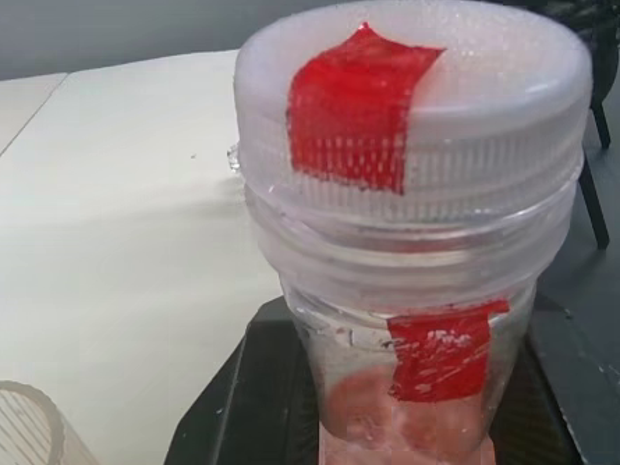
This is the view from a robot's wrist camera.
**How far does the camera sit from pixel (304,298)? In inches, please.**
2.5 in

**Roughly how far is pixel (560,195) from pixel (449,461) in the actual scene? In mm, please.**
40 mm

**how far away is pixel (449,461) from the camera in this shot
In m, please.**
0.073 m

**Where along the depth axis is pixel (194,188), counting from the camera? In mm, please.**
419 mm

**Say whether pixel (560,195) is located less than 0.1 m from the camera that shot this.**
yes

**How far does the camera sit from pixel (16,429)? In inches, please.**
6.8 in

